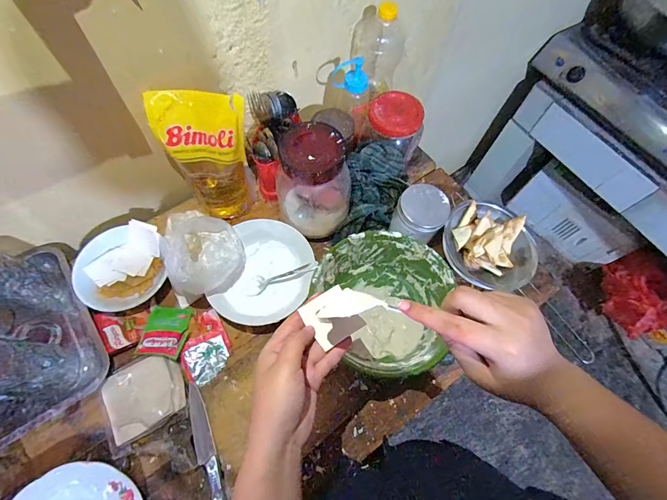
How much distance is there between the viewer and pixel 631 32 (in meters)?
1.007

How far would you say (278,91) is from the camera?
628mm

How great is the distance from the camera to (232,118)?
502 millimetres

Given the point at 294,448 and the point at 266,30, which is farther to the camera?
the point at 266,30

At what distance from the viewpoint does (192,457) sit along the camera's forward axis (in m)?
0.499

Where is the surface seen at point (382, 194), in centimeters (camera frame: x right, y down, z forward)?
(9.8, -10.9, 66.9)

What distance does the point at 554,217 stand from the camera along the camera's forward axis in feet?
4.904

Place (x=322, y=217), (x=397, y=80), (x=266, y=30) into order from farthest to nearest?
(x=397, y=80) → (x=322, y=217) → (x=266, y=30)

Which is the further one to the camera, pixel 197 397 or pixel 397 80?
pixel 397 80

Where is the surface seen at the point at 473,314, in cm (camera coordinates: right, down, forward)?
(10.8, 5.0, 26.1)

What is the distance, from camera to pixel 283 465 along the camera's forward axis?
28.3 cm

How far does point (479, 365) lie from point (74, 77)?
59.0 centimetres

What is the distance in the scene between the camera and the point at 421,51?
2.670ft

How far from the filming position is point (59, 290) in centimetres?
59.8

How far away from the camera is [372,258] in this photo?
63.9 centimetres

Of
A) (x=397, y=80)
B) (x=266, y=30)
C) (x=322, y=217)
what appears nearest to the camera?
(x=266, y=30)

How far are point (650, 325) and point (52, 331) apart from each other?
174.1 centimetres

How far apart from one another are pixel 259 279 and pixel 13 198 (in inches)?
15.79

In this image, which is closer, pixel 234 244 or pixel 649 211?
pixel 234 244

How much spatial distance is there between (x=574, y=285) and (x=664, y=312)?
315 millimetres

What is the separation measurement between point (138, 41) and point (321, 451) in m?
0.645

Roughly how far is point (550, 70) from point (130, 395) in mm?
1462

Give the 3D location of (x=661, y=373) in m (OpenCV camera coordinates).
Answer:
(1.338, 0.502, 1.382)
